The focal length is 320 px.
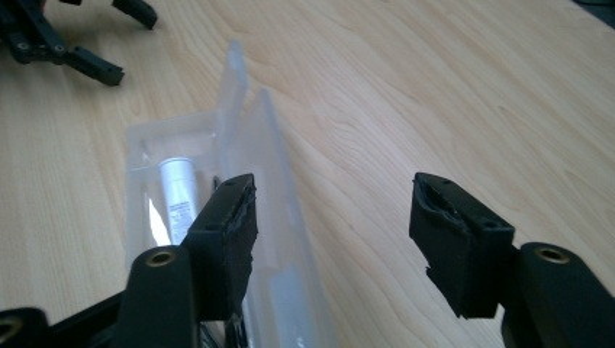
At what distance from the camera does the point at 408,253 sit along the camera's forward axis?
22.6 centimetres

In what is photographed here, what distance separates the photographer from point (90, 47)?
1.042ft

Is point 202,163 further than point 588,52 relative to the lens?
No

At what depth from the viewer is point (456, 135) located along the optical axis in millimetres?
273

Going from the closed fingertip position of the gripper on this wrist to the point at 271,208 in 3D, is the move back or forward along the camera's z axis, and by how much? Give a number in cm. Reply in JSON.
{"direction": "forward", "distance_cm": 12.8}

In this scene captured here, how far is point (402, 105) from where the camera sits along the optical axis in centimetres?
28.8

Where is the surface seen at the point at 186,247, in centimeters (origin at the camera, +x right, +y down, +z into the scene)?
(-2.6, 1.6, 6.9)

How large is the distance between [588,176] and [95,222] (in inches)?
15.38

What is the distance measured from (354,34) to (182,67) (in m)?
0.179

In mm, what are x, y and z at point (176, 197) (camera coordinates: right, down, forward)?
(-91, 17, 219)

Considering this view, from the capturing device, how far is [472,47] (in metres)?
0.323

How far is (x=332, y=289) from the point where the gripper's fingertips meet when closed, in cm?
12.6

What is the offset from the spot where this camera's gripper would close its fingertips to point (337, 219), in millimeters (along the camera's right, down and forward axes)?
(14, 28, 125)

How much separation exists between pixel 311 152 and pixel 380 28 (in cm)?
17.2

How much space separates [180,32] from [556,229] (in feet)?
1.261

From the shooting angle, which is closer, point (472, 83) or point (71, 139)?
point (71, 139)

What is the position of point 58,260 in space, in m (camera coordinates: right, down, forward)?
(-0.175, 0.061, 0.221)

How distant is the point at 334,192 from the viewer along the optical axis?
24.8cm

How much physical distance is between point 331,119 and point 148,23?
0.710 feet

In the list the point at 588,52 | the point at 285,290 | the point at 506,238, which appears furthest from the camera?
the point at 588,52

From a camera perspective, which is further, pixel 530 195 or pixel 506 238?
pixel 530 195

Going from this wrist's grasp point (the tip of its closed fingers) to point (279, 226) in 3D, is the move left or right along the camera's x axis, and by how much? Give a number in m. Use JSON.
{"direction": "left", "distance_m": 0.029}

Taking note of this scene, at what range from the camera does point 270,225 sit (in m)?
0.235

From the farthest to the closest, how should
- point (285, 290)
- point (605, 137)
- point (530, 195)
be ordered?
1. point (605, 137)
2. point (530, 195)
3. point (285, 290)

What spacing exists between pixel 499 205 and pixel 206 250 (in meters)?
0.246

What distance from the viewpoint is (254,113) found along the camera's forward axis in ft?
0.922

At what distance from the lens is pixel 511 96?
11.56 inches
